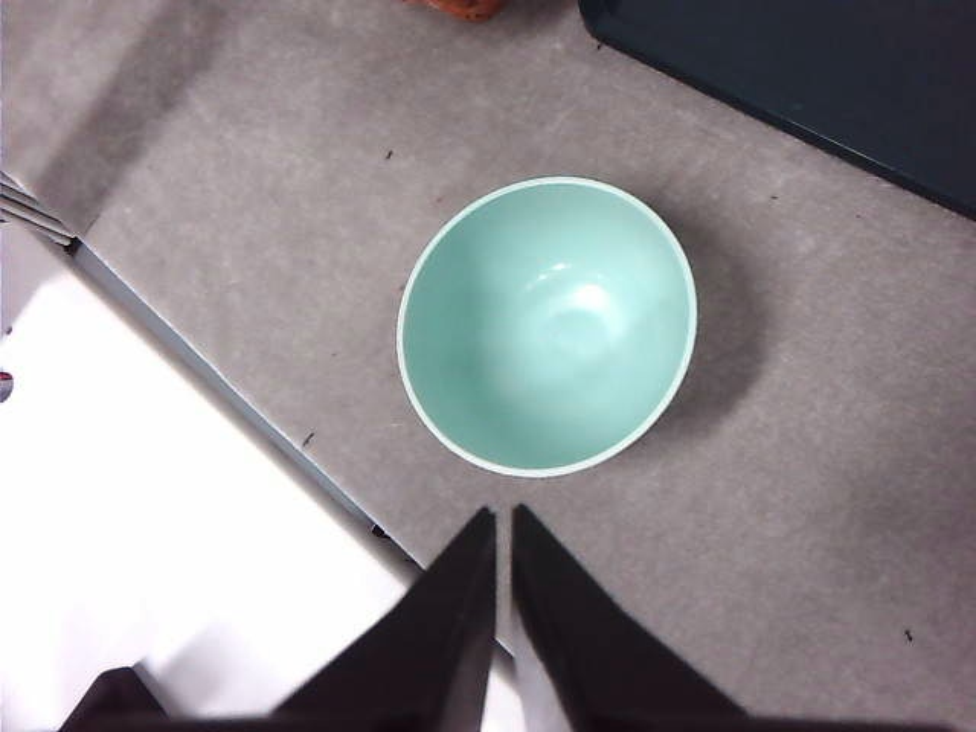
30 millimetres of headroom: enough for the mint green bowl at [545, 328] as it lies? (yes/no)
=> No
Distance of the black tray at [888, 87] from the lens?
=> Roughly 292 millimetres
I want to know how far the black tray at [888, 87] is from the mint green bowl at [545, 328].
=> Roughly 177 millimetres
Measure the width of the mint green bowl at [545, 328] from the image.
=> Roughly 124 millimetres
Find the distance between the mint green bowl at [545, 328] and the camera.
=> Roughly 325 millimetres
